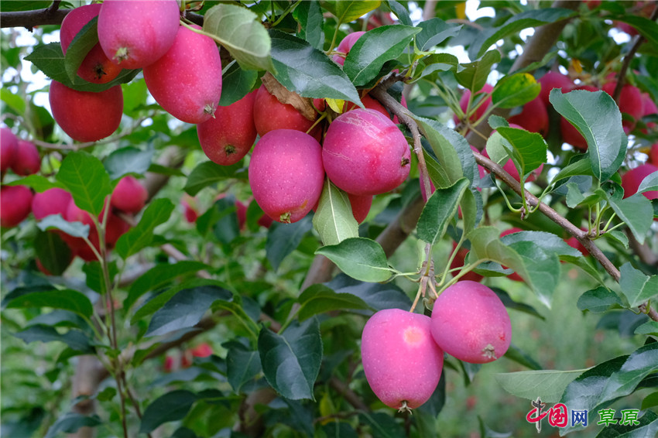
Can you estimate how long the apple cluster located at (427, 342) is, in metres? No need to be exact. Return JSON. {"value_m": 0.08}
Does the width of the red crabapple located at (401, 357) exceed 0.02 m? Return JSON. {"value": true}
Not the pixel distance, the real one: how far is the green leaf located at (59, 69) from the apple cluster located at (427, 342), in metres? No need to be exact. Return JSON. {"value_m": 0.26}
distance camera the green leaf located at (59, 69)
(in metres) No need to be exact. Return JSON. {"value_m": 0.47}
